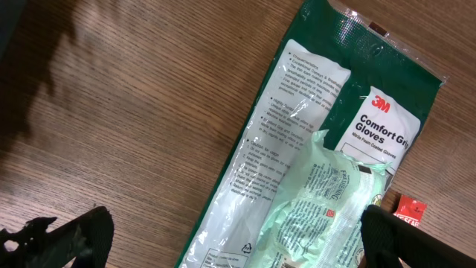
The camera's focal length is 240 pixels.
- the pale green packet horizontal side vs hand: right
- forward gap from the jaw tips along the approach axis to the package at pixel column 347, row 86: 10.6 centimeters
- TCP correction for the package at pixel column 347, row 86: 8.2 centimeters right / 2.5 centimeters up
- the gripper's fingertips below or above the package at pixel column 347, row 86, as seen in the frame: below
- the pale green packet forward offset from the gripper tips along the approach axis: 5.1 centimeters
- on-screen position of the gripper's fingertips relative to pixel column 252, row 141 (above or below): below
